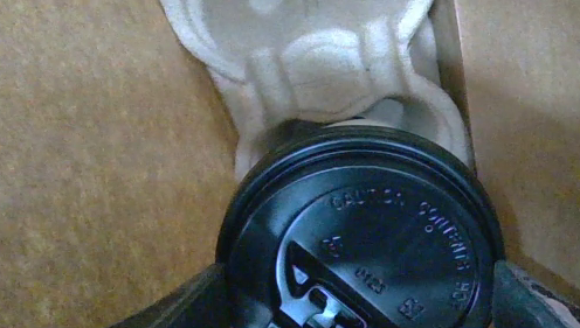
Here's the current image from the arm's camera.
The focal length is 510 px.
what is distance of the pulp carrier @ 316,9 to the camera
1: 209 cm 2: 44 cm 3: 20 cm 4: 96 cm
3
what is distance of the spot at 381,89 to the camera
1: 42 cm 2: 22 cm
2
what is distance of the spot at 267,221 to the camera
1: 14 cm 2: 10 cm 3: 20 cm 4: 29 cm
1
what is distance of the spot at 425,234 to the camera
1: 7 cm 2: 13 cm
2
what is distance of the takeout coffee cup @ 361,259 to the camera
1: 4 cm 2: 14 cm 3: 7 cm 4: 2 cm
2
what is distance of the spot at 163,72 to the camera
1: 19 cm 2: 11 cm
1
Find the distance between the takeout coffee cup @ 361,259 and the pulp carrier @ 316,9.
1: 6 cm 2: 4 cm 3: 11 cm 4: 19 cm
3
What's the depth to the spot at 375,201?
1: 13 cm 2: 21 cm 3: 34 cm
1
